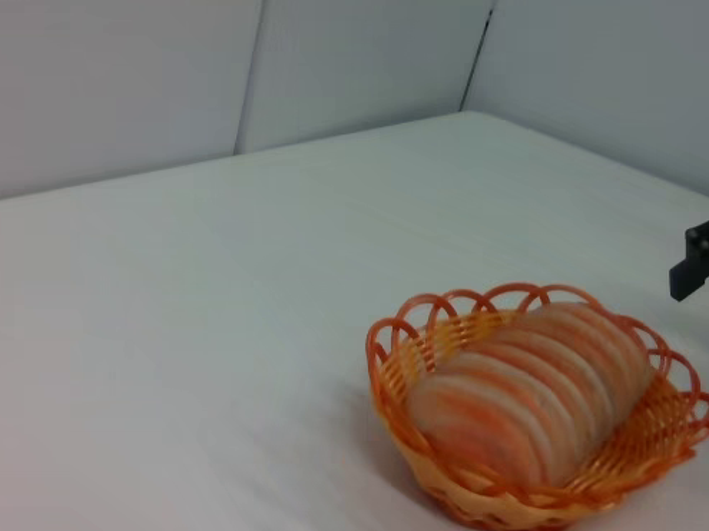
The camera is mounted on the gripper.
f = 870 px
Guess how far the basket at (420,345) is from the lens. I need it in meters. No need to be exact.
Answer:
Depth: 0.37 meters.
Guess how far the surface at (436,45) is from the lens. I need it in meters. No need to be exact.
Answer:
Depth: 0.81 meters.
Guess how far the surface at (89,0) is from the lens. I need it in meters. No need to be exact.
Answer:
Depth: 0.46 meters.
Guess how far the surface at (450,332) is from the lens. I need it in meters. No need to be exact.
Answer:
Depth: 0.39 meters.
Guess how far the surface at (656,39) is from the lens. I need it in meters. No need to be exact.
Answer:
Depth: 0.82 meters.
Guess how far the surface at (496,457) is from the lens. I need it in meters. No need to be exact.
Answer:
Depth: 0.31 meters.
